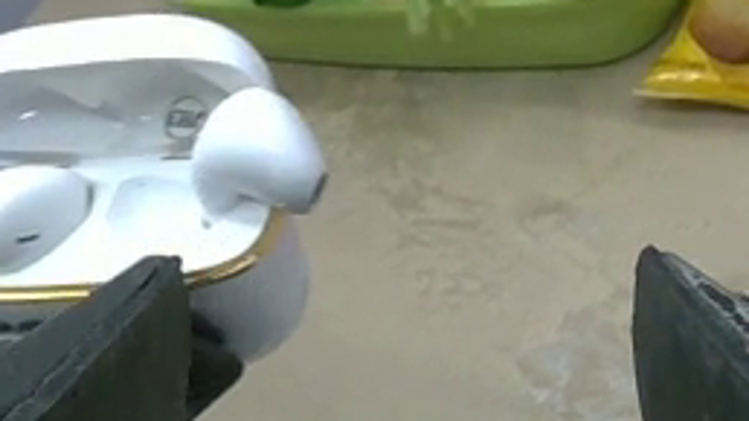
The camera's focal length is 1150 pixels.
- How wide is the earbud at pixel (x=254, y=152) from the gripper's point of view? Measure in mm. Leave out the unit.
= 17
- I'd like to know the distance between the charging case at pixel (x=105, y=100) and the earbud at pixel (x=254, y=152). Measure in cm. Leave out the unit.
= 2.8
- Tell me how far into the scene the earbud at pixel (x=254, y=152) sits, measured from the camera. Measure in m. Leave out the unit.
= 0.149
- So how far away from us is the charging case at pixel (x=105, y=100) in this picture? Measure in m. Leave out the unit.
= 0.163
